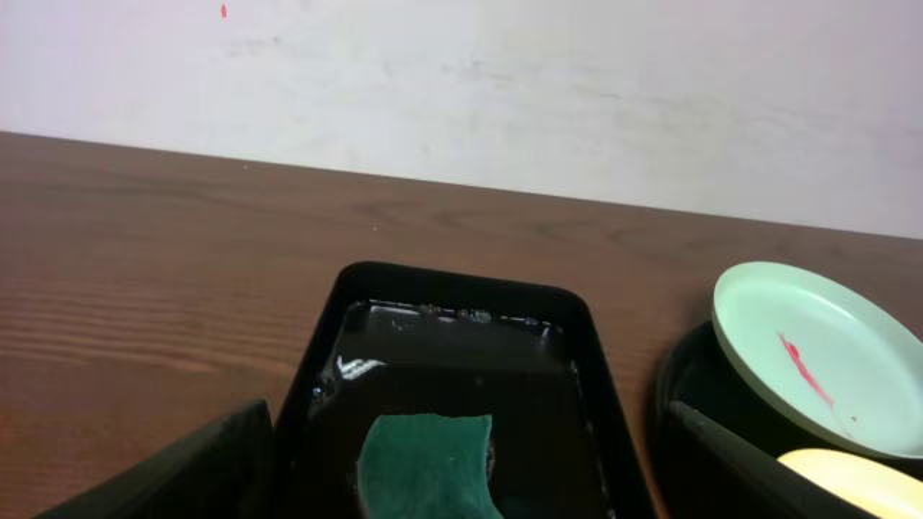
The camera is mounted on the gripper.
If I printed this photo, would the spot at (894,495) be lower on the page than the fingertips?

yes

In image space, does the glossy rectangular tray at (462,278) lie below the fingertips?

no

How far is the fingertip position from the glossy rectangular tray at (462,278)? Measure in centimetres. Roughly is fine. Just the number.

25

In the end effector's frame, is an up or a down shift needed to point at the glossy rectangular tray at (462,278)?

down

